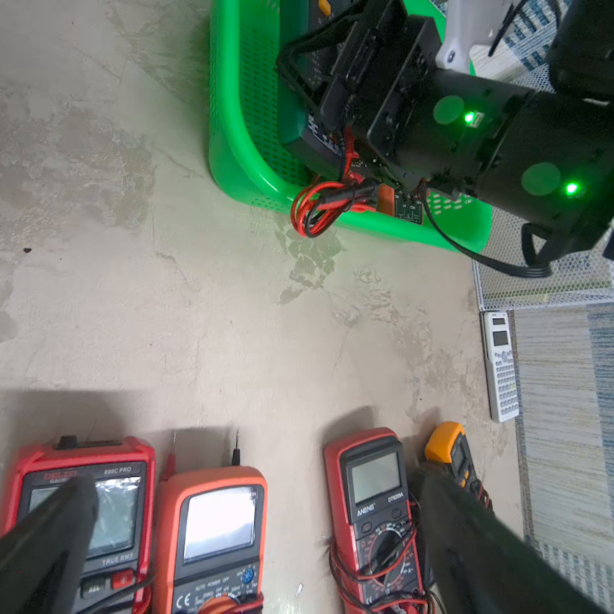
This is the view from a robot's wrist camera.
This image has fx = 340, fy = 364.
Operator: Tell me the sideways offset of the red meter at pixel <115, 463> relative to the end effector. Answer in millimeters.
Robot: For the red meter at pixel <115, 463>: 87 mm to the left.
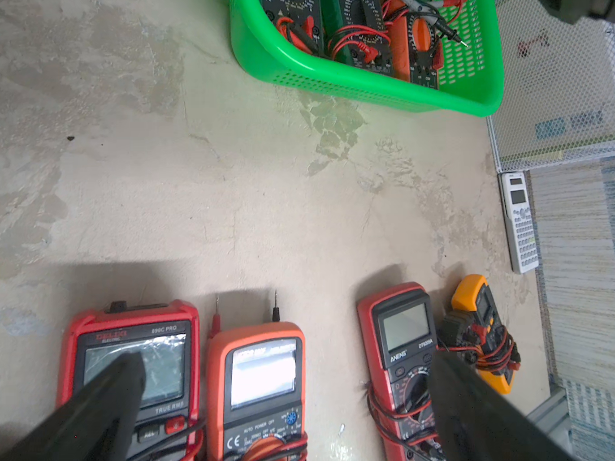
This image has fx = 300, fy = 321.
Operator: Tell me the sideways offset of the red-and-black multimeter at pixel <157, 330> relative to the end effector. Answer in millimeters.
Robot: For the red-and-black multimeter at pixel <157, 330>: 85 mm to the left.
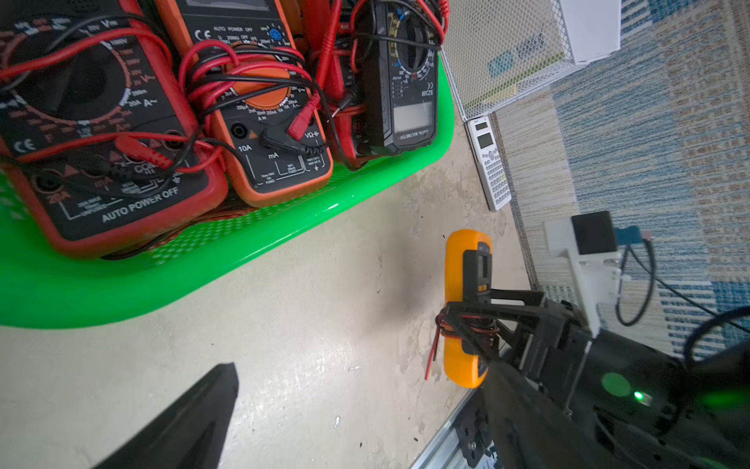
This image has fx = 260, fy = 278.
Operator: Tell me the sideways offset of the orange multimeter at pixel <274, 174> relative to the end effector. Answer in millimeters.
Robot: For the orange multimeter at pixel <274, 174>: 60 mm to the left.
